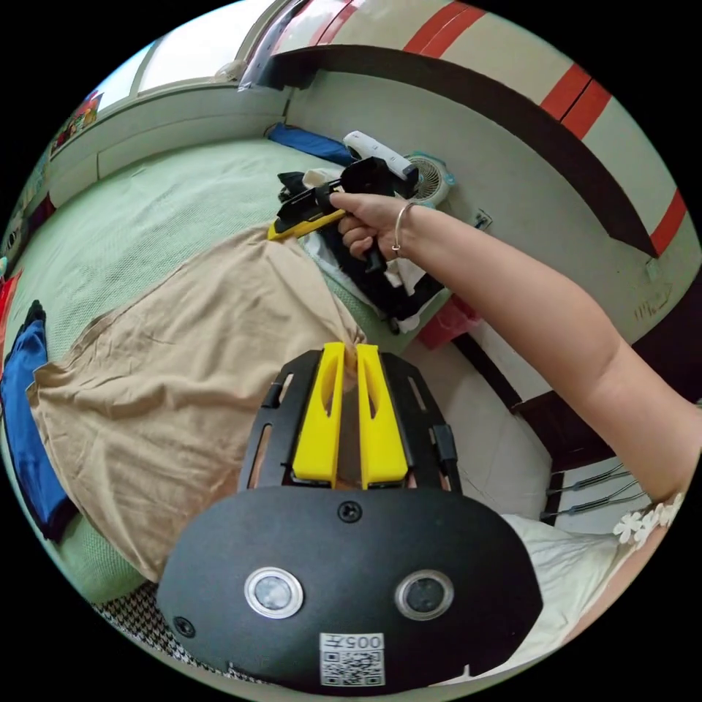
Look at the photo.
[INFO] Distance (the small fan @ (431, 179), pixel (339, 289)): 897 mm.
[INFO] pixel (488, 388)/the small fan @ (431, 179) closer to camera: The small fan @ (431, 179).
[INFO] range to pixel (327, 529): 42 mm.
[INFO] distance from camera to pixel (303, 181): 299 mm.
